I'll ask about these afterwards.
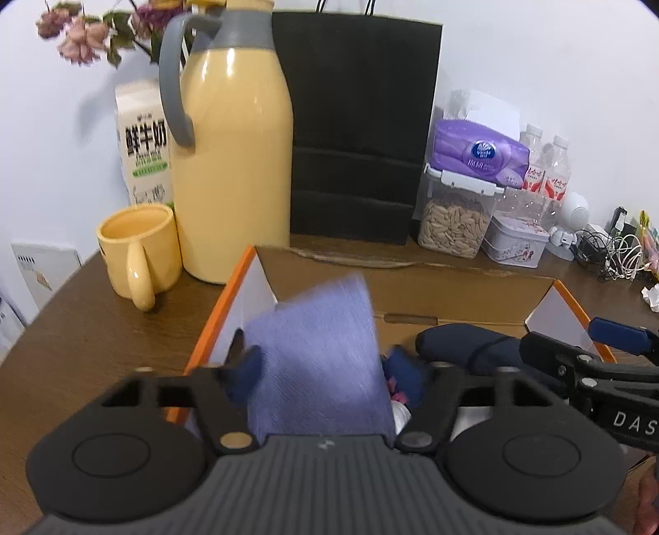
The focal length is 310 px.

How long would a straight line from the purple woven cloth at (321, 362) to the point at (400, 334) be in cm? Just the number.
16.5
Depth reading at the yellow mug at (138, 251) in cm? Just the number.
25.5
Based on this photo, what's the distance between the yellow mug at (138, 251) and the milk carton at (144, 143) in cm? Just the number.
18.1
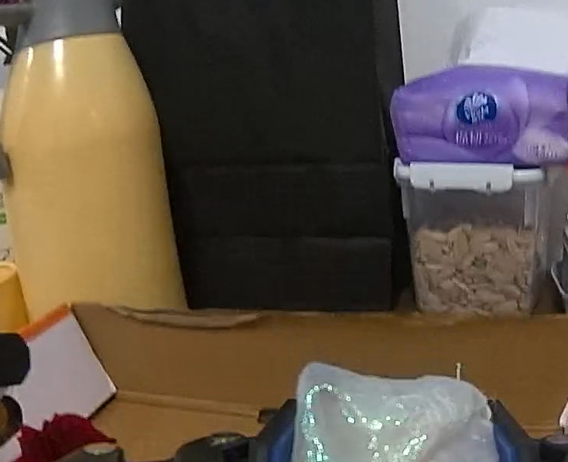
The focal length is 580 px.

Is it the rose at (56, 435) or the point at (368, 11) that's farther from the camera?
point at (368, 11)
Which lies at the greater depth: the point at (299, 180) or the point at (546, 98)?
point at (299, 180)
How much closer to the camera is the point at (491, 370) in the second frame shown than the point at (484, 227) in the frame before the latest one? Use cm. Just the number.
12.6
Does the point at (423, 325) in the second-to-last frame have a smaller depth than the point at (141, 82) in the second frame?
Yes.
